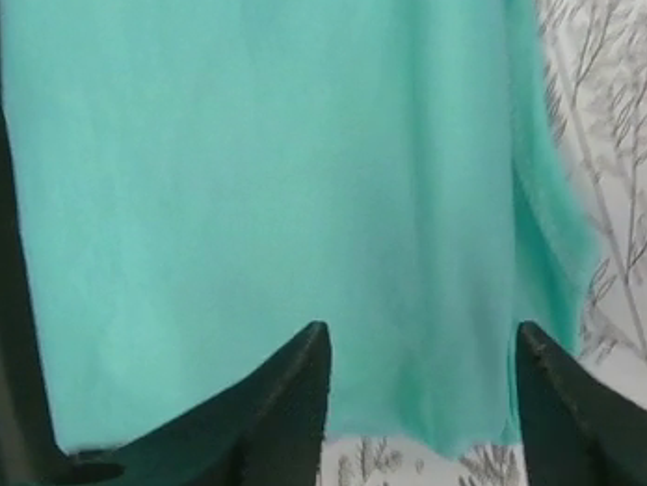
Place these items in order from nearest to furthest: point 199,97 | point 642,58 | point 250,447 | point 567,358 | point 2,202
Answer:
point 250,447, point 567,358, point 642,58, point 199,97, point 2,202

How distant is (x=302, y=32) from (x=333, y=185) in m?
0.048

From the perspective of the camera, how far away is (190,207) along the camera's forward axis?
0.245 meters

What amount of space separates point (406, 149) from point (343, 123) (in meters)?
0.022

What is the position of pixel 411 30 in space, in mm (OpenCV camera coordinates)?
(26, -62, 213)

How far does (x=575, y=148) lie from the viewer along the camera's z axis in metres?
0.219

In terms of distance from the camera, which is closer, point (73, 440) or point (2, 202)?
point (73, 440)

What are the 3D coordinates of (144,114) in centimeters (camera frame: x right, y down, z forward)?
(-5.8, -4.2, 25.0)

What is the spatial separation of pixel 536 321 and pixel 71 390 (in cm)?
16.4

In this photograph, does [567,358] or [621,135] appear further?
[621,135]

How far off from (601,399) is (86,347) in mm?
204

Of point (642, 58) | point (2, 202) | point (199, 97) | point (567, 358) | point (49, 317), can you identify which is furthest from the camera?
point (2, 202)

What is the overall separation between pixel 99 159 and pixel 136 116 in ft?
0.064

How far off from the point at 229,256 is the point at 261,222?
15mm

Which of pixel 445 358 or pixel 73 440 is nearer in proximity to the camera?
pixel 445 358

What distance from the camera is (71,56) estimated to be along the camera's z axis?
259 mm

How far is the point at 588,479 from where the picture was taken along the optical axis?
8.2 centimetres

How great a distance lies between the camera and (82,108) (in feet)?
0.844

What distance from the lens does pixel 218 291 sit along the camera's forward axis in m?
0.243

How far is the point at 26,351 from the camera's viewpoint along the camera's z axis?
332 mm

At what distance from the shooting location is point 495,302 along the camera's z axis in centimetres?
20.6

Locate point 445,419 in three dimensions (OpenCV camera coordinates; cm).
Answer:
(3.6, 5.2, 21.2)

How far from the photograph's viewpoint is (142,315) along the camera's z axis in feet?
0.830
